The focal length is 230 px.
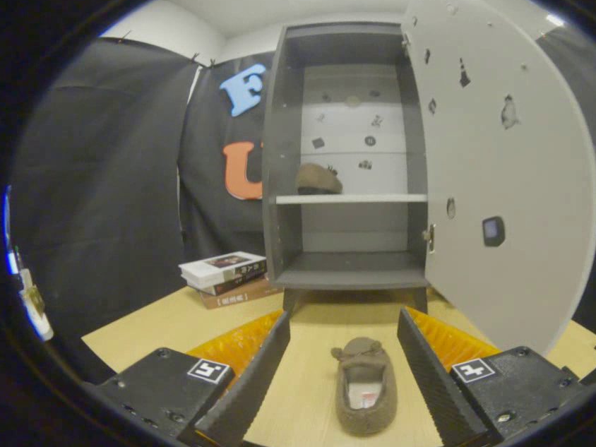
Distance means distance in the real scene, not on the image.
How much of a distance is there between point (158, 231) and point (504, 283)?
121.1 centimetres

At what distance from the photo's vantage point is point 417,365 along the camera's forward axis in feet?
0.276

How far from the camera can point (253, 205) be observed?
962 millimetres

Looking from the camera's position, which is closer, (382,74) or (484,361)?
(484,361)

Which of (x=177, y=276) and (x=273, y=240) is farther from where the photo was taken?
(x=177, y=276)

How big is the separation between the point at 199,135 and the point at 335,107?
2.379ft

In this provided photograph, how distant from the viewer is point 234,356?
8.8 cm

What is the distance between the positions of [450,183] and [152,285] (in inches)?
47.79

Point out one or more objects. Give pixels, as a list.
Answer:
- black block-like housing (164, 390)

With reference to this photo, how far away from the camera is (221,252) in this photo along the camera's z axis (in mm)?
1044

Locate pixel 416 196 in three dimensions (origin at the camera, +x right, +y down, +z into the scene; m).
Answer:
(0.249, -0.067, 0.432)

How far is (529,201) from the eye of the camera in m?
0.124

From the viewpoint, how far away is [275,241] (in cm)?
51.6

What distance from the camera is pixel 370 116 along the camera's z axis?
646 mm

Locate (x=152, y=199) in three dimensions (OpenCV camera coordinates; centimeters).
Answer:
(-71.9, -12.9, 92.6)

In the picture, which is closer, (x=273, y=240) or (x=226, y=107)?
(x=273, y=240)

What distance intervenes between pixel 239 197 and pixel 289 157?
0.443m

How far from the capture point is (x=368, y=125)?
2.136ft
